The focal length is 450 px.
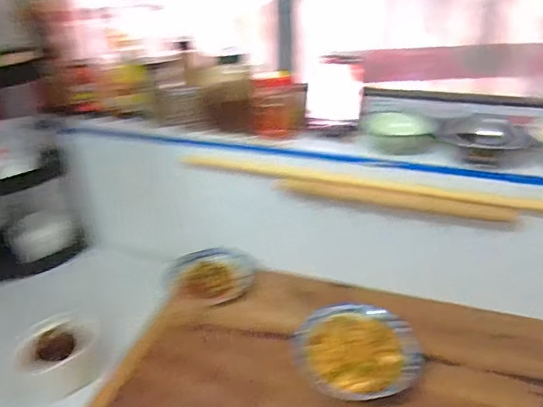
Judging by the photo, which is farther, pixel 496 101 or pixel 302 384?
pixel 496 101

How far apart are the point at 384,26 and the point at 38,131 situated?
87.9 cm

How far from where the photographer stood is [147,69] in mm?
976

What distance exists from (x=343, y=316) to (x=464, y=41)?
2.321 ft

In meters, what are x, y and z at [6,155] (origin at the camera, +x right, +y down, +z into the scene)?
(-0.591, -0.107, 1.012)

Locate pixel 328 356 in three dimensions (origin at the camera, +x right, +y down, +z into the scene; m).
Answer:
(0.097, 0.260, 0.771)

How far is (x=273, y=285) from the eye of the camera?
1009mm

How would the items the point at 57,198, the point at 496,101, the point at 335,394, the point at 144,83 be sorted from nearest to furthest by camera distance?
the point at 335,394, the point at 496,101, the point at 144,83, the point at 57,198

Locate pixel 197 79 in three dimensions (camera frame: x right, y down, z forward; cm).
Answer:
(-15.8, -26.6, 97.4)

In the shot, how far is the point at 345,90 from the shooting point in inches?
36.65

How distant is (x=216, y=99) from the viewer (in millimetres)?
989

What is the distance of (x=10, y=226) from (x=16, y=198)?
7.2 cm

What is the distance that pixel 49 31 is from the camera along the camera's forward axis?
0.972 meters

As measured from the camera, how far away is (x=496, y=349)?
3.071ft

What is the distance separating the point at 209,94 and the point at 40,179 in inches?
18.28

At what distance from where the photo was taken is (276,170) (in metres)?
0.999

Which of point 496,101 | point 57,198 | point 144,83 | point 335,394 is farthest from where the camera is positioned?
point 57,198

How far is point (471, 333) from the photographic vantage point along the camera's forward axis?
0.961 meters

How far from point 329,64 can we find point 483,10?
1.260ft

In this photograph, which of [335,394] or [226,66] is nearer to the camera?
[335,394]

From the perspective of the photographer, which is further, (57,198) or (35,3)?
(57,198)

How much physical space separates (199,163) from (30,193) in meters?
0.489

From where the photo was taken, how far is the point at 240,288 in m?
0.992
